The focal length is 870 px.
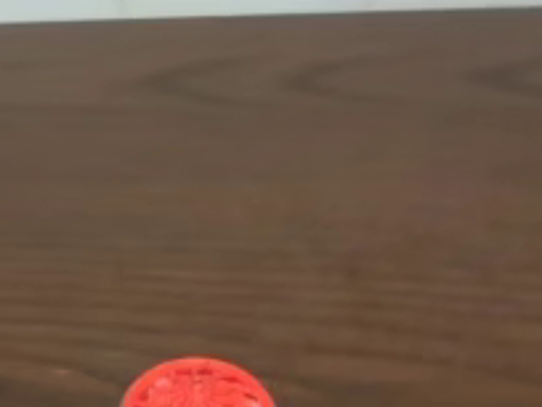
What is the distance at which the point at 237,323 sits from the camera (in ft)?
1.17

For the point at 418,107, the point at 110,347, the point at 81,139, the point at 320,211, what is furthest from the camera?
the point at 418,107

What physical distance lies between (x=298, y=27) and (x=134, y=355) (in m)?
0.32

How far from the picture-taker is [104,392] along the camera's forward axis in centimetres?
32.0

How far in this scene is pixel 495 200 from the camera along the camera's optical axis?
1.427ft

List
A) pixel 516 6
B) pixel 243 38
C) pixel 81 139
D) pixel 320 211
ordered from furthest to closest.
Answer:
pixel 516 6, pixel 243 38, pixel 81 139, pixel 320 211

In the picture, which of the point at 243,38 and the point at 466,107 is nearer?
the point at 466,107

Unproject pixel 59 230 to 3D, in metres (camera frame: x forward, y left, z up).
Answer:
(0.399, 0.100, -0.013)

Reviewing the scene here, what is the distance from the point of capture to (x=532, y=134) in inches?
19.08

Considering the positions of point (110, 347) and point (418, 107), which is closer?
point (110, 347)

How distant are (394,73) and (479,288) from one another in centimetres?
19.4

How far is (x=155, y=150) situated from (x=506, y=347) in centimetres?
20.0

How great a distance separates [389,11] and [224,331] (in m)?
0.33

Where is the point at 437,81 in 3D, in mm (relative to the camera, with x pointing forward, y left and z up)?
(534, -94, 72)

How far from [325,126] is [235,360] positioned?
185 millimetres

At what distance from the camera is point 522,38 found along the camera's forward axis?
58.3 cm

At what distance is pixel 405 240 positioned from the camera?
406mm

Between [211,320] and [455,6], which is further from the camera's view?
[455,6]

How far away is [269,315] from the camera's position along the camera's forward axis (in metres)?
0.36

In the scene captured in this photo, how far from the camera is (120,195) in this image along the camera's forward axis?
1.398 feet

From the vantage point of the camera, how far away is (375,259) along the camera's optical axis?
394 mm

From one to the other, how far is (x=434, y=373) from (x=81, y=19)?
0.37 m

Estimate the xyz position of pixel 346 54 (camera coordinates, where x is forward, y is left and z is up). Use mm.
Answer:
(558, -45, 93)
